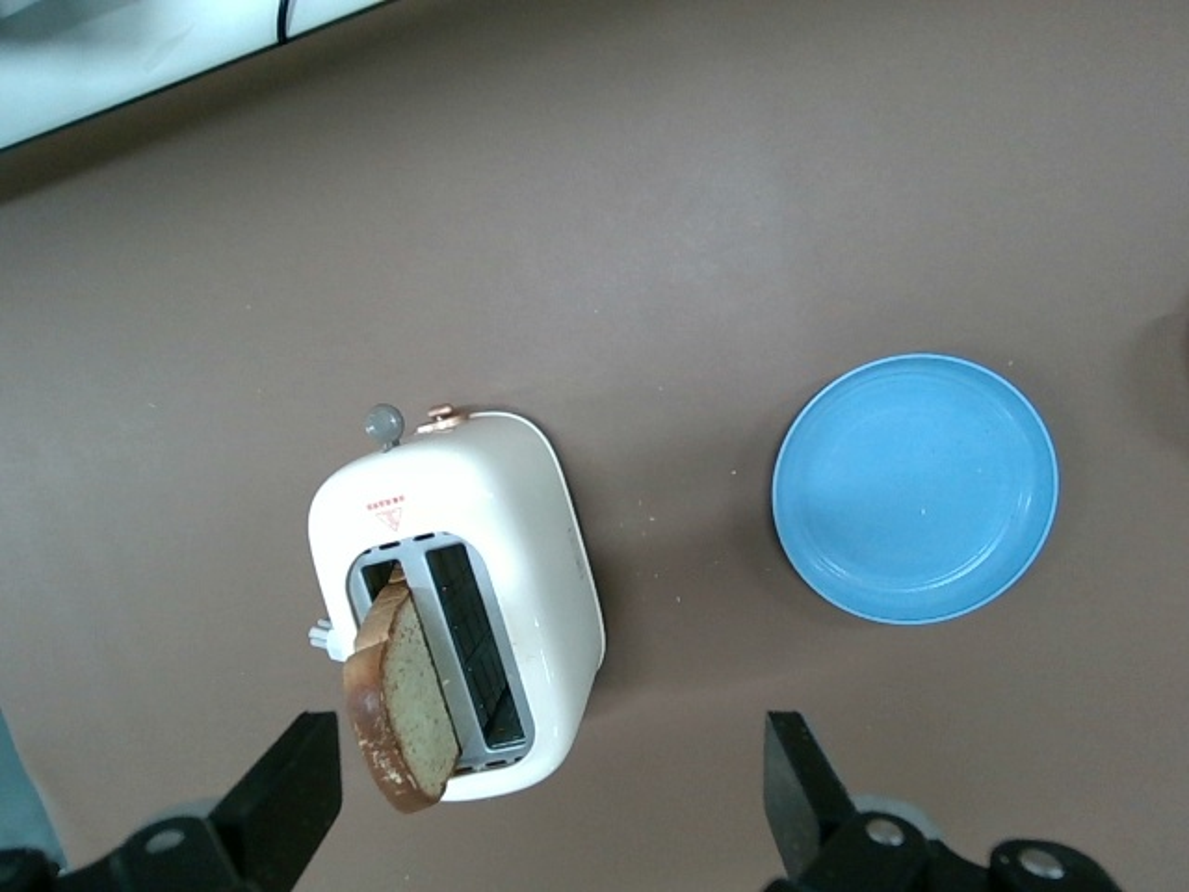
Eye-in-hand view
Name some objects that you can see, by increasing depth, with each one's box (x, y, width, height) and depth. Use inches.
1. bread slice: [344, 565, 117, 247]; 14.6 in
2. white toaster: [308, 407, 298, 394]; 16.2 in
3. blue plate: [773, 355, 286, 269]; 21.0 in

